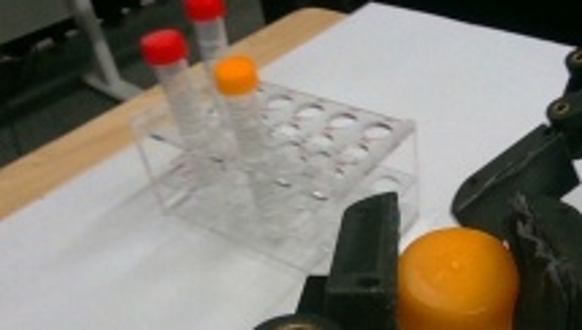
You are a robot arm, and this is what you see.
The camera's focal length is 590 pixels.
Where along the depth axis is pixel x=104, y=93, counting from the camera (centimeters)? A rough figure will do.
195 centimeters
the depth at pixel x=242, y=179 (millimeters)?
338 millimeters
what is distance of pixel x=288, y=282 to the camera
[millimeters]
346 millimeters
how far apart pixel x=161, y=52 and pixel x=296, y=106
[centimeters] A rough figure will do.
8 centimeters
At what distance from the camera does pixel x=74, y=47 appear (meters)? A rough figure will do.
2.27 meters
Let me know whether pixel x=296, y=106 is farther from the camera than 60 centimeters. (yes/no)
no
